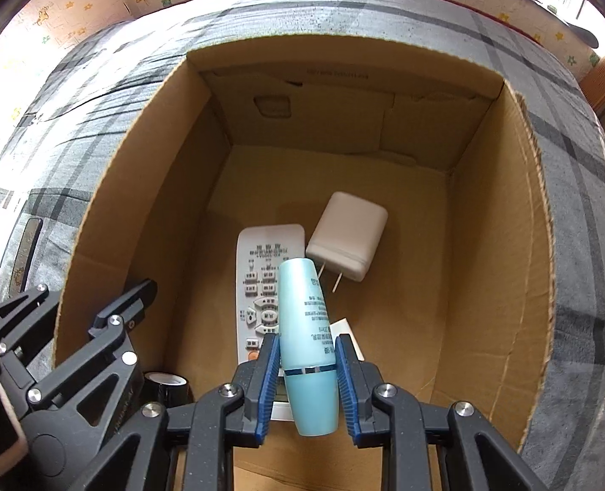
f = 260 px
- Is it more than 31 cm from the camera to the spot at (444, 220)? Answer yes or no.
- No.
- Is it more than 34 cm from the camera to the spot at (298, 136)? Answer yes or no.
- No.
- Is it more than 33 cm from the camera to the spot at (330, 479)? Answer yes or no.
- No.
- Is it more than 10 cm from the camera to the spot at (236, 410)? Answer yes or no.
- No.
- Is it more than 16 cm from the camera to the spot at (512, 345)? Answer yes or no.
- No.
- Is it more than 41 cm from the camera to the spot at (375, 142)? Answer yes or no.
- No.
